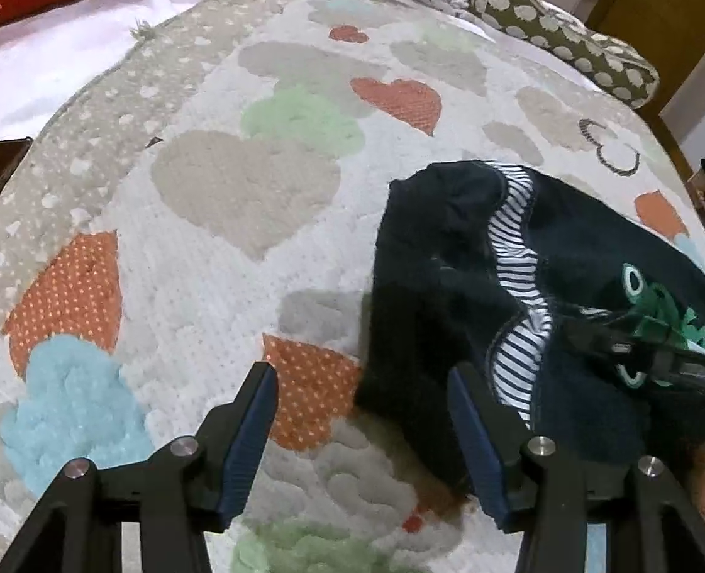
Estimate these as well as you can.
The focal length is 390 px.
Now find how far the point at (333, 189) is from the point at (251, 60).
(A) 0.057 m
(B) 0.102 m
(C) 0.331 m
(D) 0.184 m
D
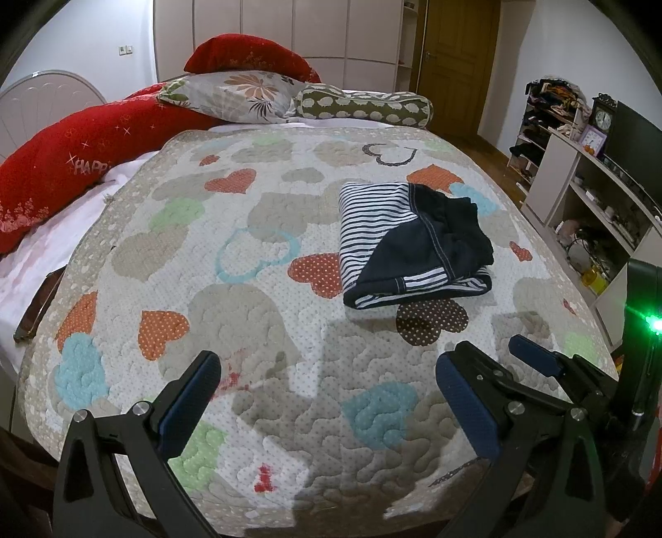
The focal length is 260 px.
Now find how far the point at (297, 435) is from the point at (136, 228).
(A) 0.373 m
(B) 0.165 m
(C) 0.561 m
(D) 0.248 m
A
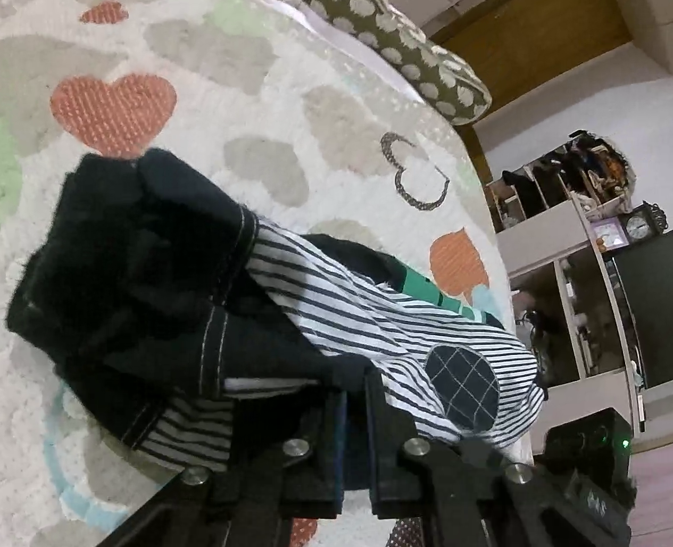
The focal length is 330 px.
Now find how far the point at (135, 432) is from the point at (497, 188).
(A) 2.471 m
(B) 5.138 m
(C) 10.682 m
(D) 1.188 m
A
